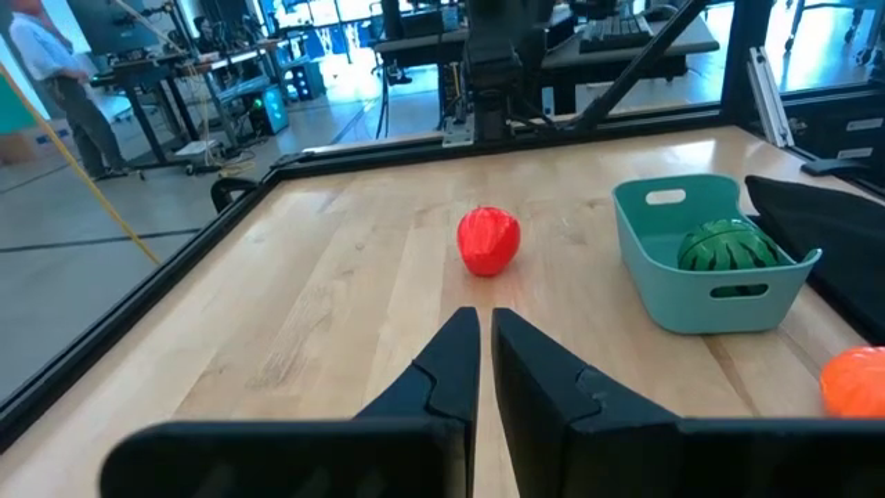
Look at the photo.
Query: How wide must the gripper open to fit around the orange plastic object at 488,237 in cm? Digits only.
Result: 5.6
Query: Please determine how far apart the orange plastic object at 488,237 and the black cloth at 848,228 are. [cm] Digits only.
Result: 29.3
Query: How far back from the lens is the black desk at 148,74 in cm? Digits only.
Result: 386.4
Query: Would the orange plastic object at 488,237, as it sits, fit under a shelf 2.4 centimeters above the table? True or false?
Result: False.
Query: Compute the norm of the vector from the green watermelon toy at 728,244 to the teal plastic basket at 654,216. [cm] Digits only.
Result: 11.5
